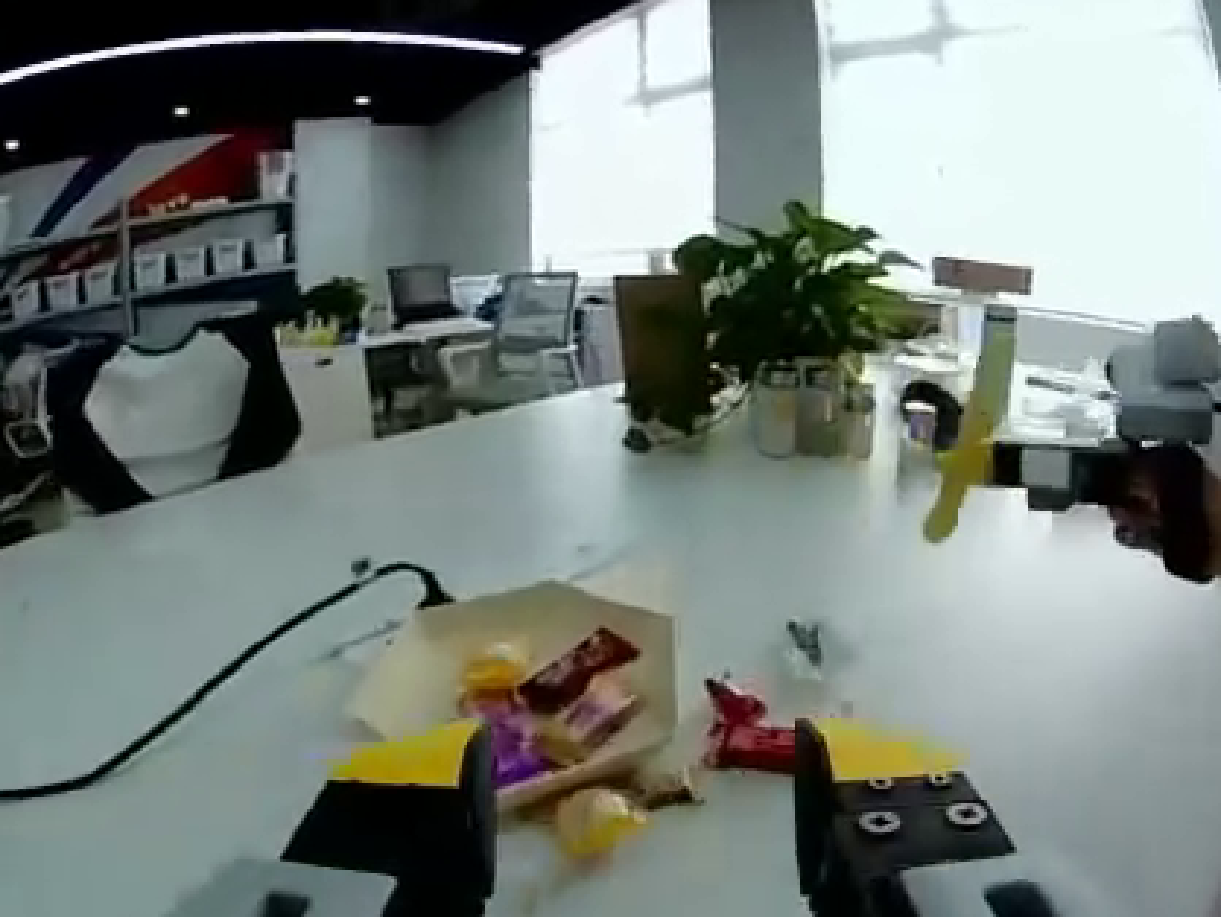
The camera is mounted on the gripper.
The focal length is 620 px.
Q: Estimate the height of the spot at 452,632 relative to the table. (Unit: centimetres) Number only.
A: 1.7
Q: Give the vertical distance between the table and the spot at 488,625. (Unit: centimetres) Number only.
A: 1.7
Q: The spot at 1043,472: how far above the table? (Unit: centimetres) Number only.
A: 16.5
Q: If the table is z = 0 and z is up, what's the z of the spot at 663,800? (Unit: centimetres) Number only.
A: 0.0
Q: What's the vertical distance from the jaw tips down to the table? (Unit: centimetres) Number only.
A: 18.4
